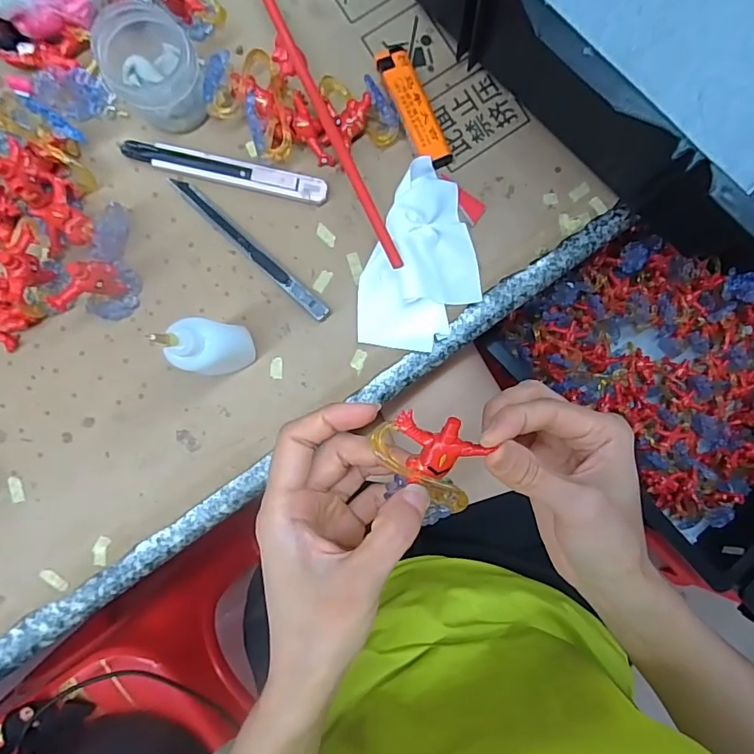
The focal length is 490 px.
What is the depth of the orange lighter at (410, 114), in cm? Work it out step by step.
Opposite edges: (386, 49), (442, 168)
True size across the view: about 9.0 cm
Size in pixels = sqrt((442 - 386)^2 + (168 - 49)^2) = 132 px
Distance from the camera = focal length * true size / size in pixels = 490 * 9.0 / 132 = 33.4 cm
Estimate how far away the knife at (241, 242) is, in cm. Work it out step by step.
Opposite edges: (175, 179), (327, 317)
True size across the view: about 13.8 cm
Size in pixels = sqrt((327 - 175)^2 + (317 - 179)^2) = 205 px
Distance from the camera = focal length * true size / size in pixels = 490 * 13.8 / 205 = 33.0 cm
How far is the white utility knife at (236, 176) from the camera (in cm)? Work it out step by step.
Opposite edges: (119, 146), (328, 193)
True size across the view: about 14.3 cm
Size in pixels = sqrt((328 - 119)^2 + (193 - 146)^2) = 214 px
Distance from the camera = focal length * true size / size in pixels = 490 * 14.3 / 214 = 32.7 cm
